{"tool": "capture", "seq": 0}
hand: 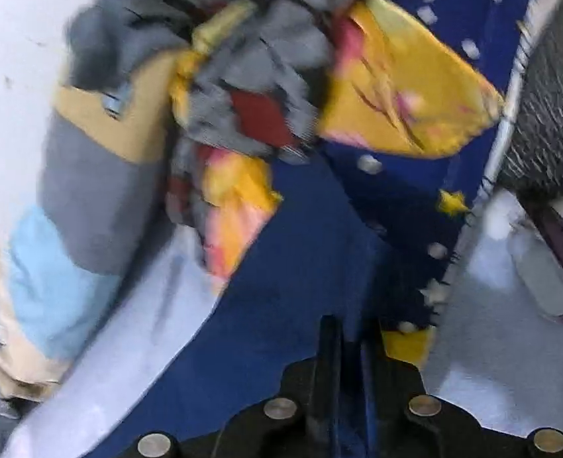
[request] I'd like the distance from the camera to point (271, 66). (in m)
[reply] approximately 0.211 metres
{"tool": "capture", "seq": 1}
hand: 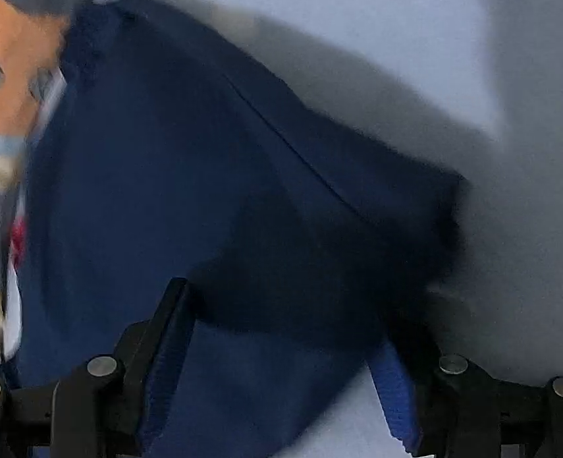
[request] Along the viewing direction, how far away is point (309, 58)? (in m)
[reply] approximately 0.103 metres
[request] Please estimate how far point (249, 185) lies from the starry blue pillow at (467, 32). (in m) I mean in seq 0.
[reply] approximately 0.139 metres
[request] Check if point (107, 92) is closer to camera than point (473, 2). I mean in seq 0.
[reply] no
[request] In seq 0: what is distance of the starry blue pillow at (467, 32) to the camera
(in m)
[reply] approximately 0.173 metres
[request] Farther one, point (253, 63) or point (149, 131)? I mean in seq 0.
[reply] point (149, 131)
